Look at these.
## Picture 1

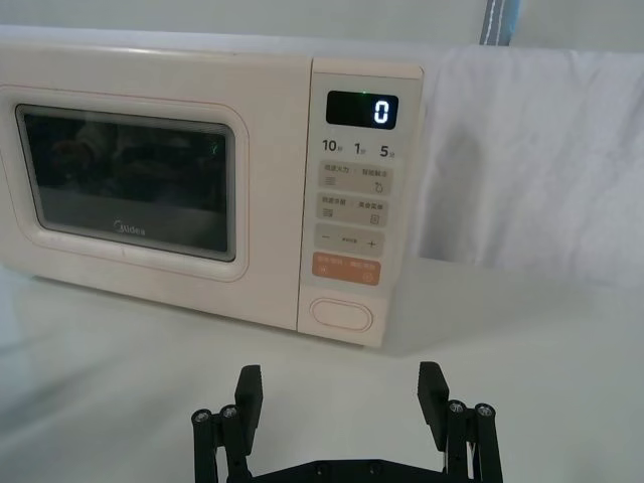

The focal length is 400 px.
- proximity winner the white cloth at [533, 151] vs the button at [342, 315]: The button
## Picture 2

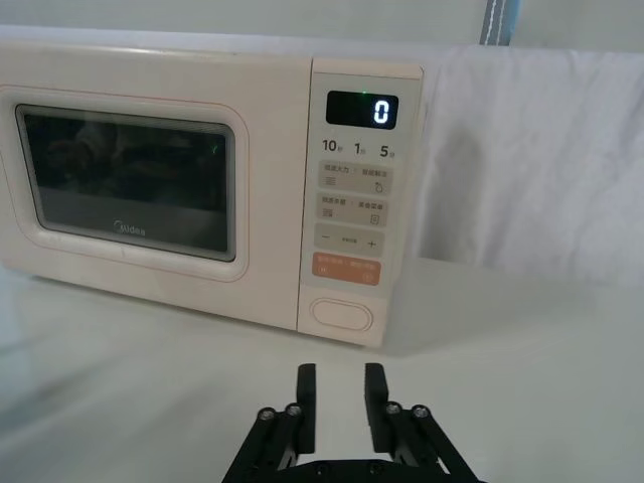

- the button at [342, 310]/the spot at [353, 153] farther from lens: The button at [342, 310]
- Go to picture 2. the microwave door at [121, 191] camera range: 37.3 centimeters
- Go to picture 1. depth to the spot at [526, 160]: 60.0 centimeters
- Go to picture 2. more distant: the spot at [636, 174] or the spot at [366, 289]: The spot at [636, 174]
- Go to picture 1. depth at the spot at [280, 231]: 34.4 centimeters
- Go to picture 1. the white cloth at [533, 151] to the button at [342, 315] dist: 43.3 centimeters
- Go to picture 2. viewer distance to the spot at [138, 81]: 32.0 centimeters
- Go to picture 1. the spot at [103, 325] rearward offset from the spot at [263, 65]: 8.8 centimeters
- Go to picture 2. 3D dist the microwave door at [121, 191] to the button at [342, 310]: 23.6 centimeters
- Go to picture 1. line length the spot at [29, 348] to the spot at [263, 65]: 31.5 centimeters
